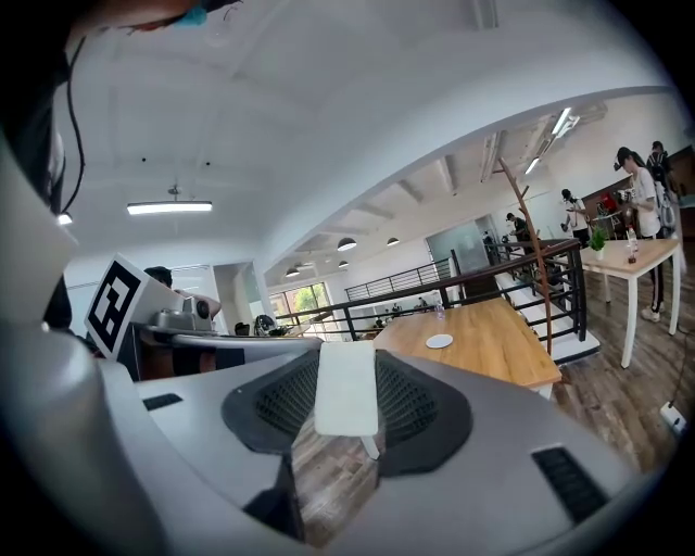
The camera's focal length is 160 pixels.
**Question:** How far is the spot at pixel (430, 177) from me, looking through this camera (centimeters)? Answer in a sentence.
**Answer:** The spot at pixel (430, 177) has a depth from the camera of 448.1 centimeters.

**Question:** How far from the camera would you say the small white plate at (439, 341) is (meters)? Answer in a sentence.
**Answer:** Seen from the camera, the small white plate at (439, 341) lies at a depth of 0.827 meters.

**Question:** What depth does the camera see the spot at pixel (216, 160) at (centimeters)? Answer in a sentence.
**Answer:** The distance from the camera to the spot at pixel (216, 160) is 188.7 centimeters.

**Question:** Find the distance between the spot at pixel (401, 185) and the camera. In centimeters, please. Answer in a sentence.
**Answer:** Along the camera's viewing axis, the spot at pixel (401, 185) is 454.4 centimeters out.

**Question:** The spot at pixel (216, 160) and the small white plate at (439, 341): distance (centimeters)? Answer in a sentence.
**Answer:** A string stretched from the spot at pixel (216, 160) to the small white plate at (439, 341) would measure 358.8 centimeters.

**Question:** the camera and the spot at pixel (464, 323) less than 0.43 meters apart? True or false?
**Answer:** false

